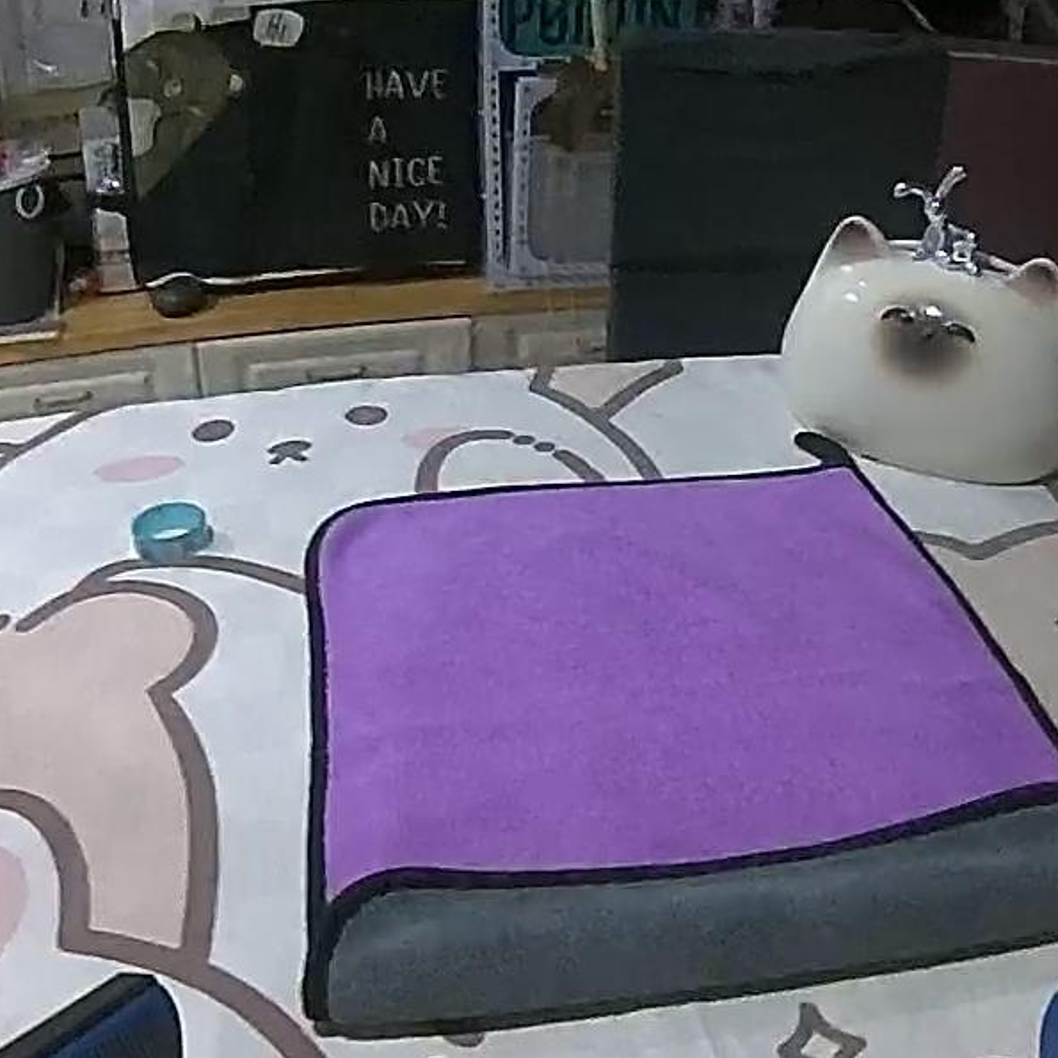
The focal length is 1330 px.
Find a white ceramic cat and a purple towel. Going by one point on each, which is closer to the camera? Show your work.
White ceramic cat: at (934, 356), depth ~ 67.2 cm
Purple towel: at (628, 676), depth ~ 54.6 cm
Depths: 54.6 < 67.2
Closer: purple towel
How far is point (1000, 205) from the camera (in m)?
2.09
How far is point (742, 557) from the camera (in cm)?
62.2
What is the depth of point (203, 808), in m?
0.48
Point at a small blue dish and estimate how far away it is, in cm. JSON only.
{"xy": [164, 532], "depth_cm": 63.0}
